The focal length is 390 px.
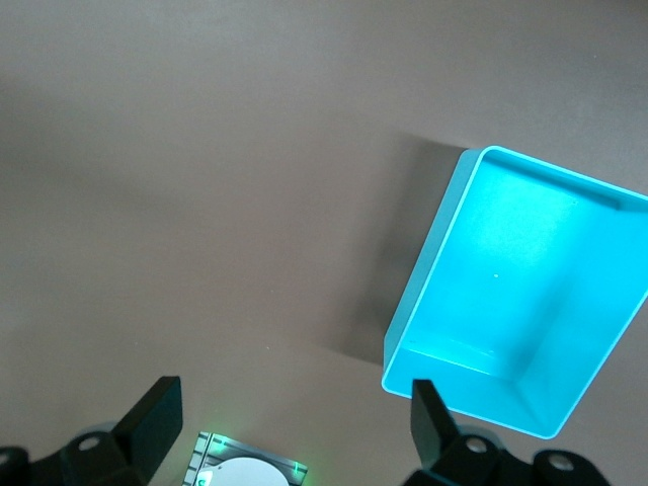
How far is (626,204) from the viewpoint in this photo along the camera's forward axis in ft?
1.59

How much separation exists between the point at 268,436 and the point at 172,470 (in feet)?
0.66

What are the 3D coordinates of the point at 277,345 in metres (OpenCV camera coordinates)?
(-0.075, 0.156, 0.605)

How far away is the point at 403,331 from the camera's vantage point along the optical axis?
47.4 centimetres

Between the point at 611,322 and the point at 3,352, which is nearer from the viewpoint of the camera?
the point at 611,322

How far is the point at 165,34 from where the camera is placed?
1.570ft

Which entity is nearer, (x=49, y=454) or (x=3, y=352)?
(x=3, y=352)

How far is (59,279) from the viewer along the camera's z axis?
593 mm

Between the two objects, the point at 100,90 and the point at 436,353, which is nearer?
the point at 100,90

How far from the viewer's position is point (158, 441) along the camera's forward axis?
128mm

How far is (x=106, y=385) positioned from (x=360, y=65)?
2.082ft

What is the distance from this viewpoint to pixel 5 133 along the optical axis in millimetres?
528

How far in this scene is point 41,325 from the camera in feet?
2.03

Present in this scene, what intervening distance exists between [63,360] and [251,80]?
544mm

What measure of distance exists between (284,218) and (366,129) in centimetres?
16.1

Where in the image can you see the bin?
[436, 263]

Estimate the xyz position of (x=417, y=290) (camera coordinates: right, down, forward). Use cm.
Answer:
(11.1, 5.5, 47.7)

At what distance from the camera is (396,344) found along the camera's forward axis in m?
0.49
